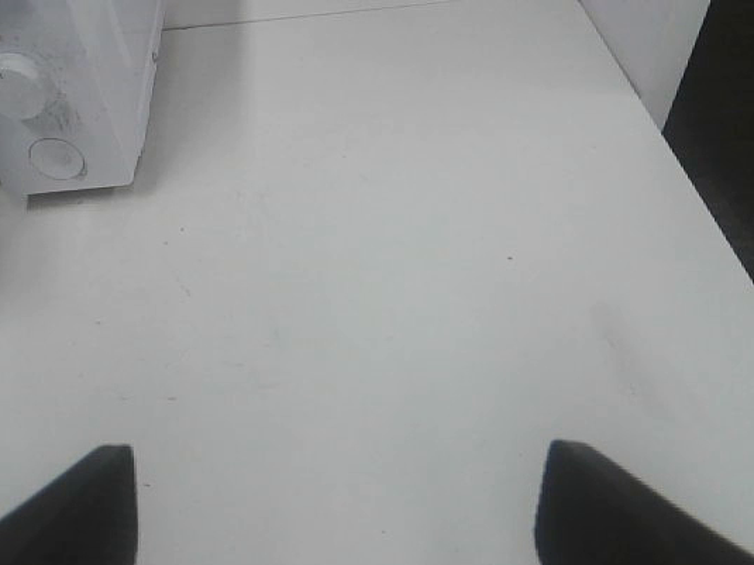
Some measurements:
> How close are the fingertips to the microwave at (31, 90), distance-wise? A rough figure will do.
about 0.40 meters
